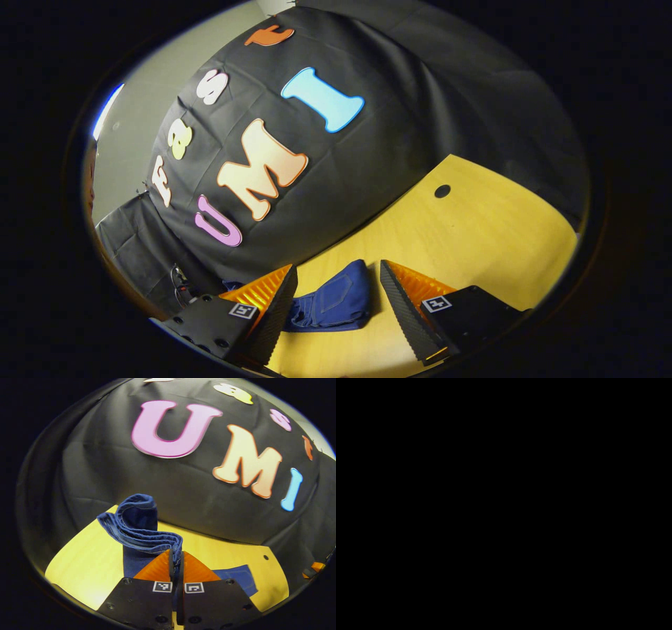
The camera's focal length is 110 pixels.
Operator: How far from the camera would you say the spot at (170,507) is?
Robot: 0.490 metres.
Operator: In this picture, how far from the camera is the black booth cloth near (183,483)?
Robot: 0.411 metres.
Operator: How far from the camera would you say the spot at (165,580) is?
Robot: 0.071 metres.
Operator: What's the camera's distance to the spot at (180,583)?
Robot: 0.068 metres.
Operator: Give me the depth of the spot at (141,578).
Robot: 0.072 metres.
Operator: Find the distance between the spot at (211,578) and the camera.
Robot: 0.069 metres.
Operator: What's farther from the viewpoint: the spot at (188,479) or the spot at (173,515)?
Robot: The spot at (173,515).
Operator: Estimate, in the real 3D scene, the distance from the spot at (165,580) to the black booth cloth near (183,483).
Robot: 0.380 metres.
